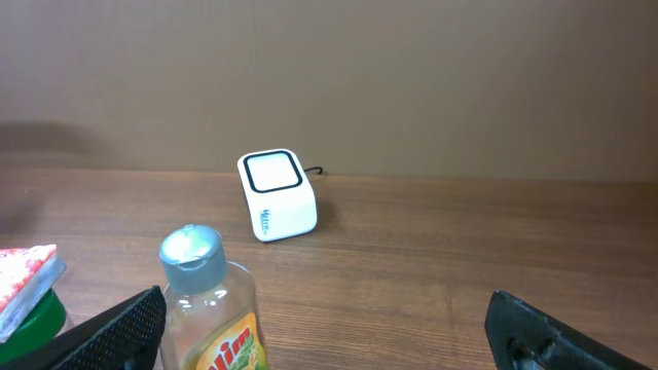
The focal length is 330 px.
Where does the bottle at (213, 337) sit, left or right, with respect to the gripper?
Left, judging by the image.
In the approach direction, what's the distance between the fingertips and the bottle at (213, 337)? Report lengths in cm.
Approximately 5.7 centimeters.
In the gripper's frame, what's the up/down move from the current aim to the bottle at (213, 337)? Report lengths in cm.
Around 8.0 centimeters down, I think.
